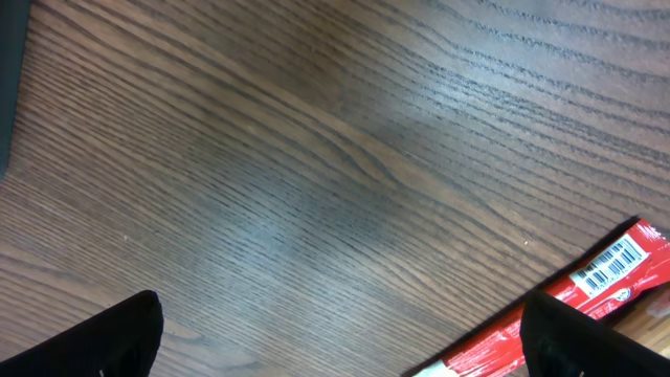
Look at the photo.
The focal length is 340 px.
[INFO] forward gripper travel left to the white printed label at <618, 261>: 0.062 metres.
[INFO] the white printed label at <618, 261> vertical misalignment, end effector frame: Down by 0.031 metres.
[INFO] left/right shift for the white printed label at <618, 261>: Right by 0.138 metres.
